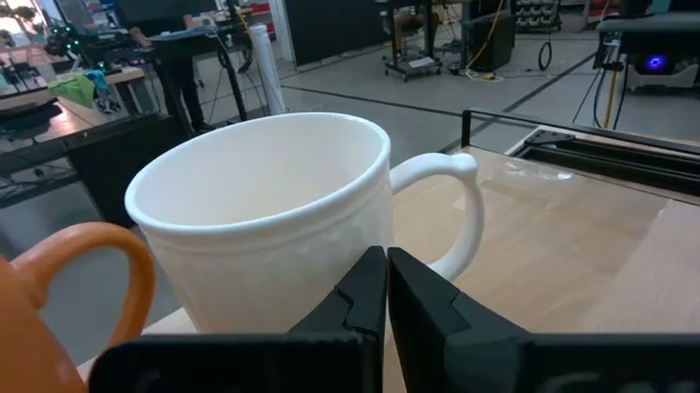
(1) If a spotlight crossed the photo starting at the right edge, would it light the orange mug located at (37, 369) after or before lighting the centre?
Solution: After.
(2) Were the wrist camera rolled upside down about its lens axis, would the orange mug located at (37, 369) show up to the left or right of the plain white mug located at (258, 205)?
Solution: Right.
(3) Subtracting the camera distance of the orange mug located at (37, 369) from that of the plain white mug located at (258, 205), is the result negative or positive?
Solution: Positive.
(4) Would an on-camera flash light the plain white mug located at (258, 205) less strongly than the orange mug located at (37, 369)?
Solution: Yes.
